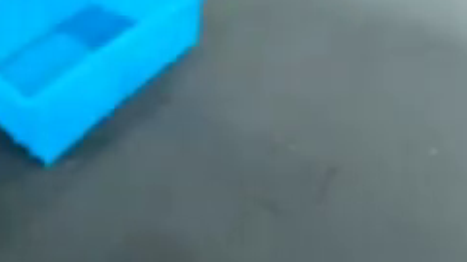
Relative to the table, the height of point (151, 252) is 0.000 m.
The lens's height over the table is 0.257 m.
